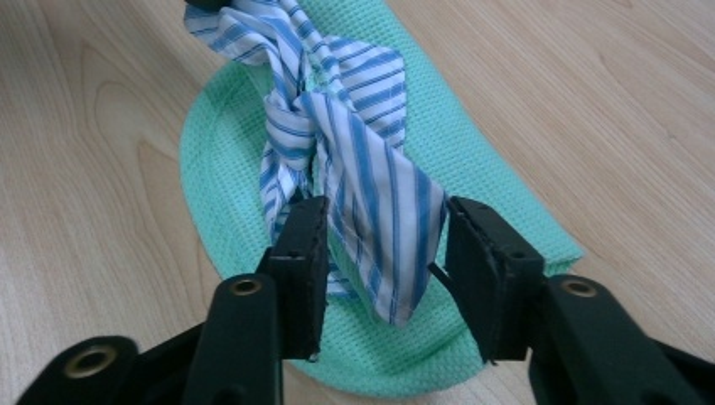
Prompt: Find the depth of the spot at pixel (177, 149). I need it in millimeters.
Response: approximately 166 mm

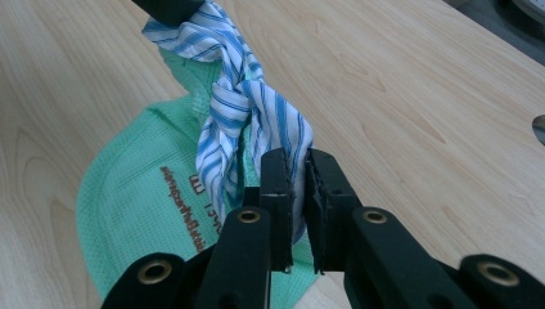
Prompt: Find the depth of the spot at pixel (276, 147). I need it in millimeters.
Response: approximately 95 mm

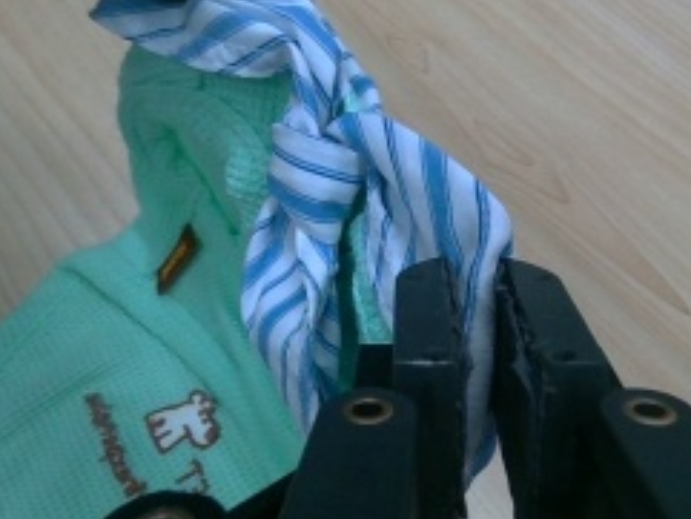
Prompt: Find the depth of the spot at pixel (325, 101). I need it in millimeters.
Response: approximately 105 mm

